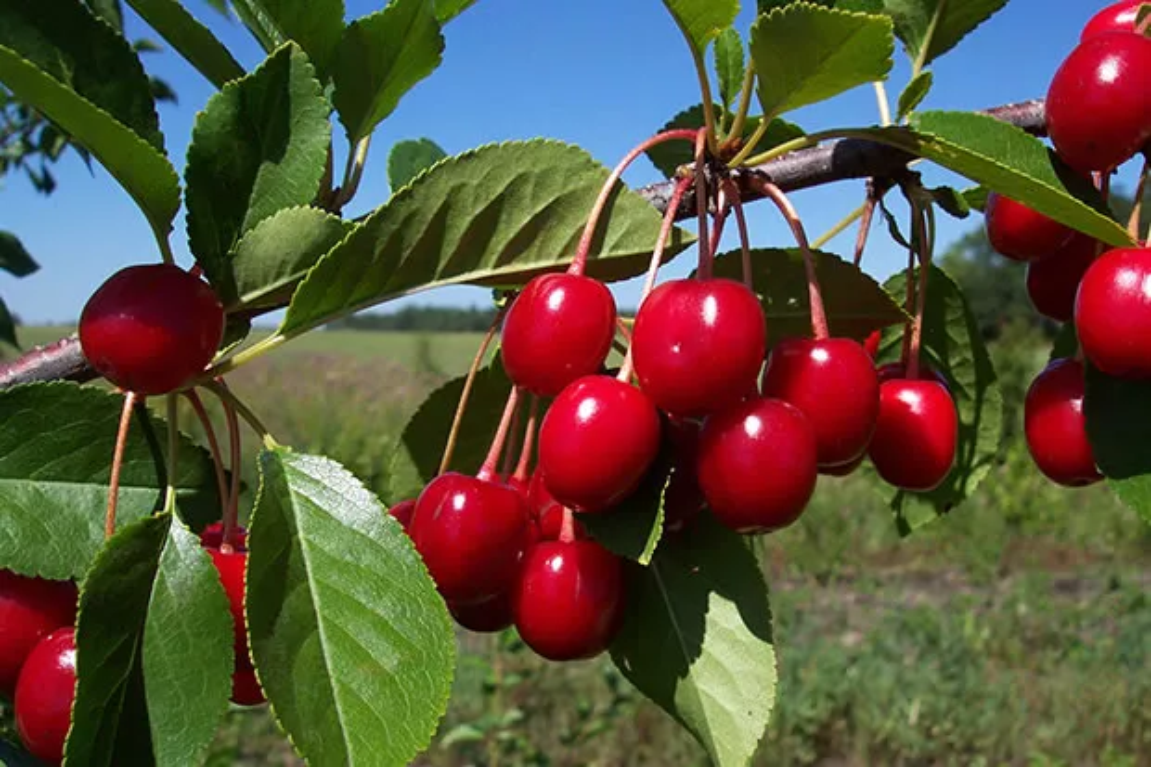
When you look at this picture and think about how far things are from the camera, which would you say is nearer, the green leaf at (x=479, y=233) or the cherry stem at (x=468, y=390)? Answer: the green leaf
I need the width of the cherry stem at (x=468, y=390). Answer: about 1 mm
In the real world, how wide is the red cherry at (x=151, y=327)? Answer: about 19 mm
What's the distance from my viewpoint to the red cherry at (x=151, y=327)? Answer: about 213 mm
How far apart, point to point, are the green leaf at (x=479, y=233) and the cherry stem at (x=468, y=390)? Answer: about 43 mm
